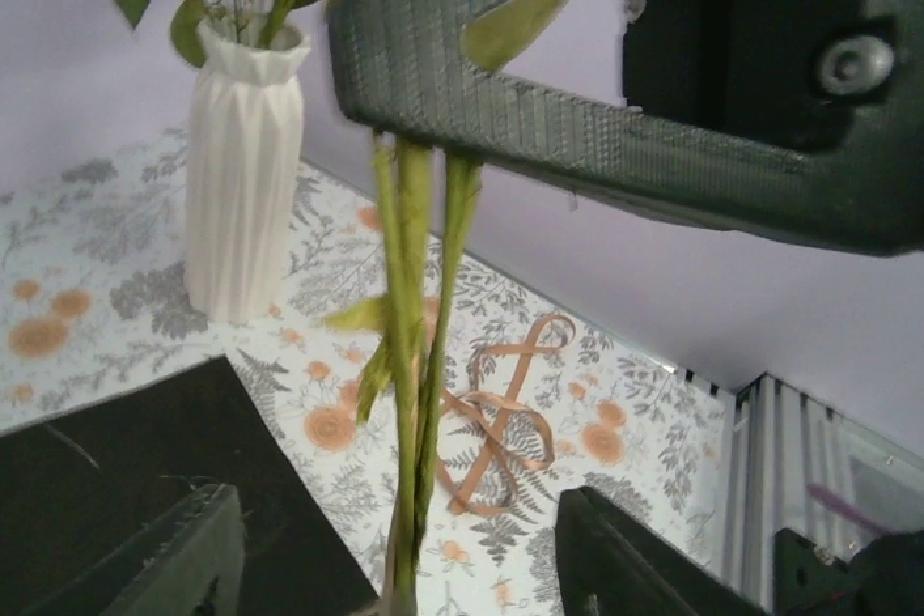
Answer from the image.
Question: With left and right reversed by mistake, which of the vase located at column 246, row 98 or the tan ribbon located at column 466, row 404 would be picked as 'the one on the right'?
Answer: The vase.

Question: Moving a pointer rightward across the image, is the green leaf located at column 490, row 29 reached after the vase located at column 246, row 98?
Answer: Yes.

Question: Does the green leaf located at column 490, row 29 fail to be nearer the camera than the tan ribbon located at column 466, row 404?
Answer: No.

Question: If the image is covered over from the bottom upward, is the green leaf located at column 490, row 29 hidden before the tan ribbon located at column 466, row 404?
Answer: No.

